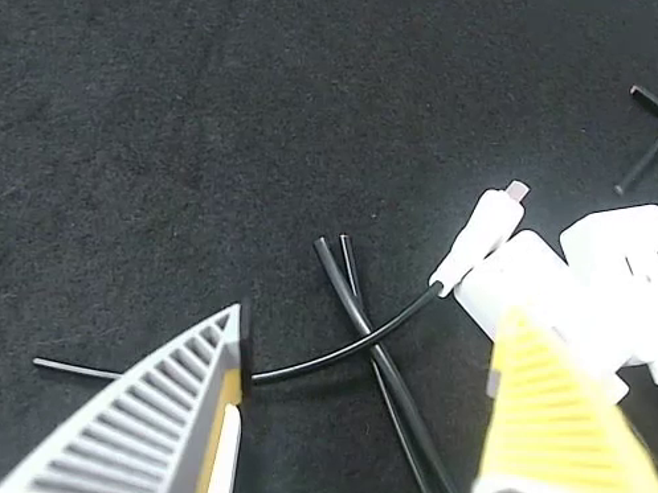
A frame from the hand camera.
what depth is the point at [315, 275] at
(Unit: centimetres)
It's about 20.3 centimetres away.

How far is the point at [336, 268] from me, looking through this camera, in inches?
I'd estimate 7.9 inches.

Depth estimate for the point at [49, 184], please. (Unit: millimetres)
Roughly 199 millimetres from the viewpoint.

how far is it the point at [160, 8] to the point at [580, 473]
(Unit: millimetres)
About 226 millimetres.

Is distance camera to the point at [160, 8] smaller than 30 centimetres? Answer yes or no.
yes

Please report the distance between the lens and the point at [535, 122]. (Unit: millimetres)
About 250 millimetres from the camera.

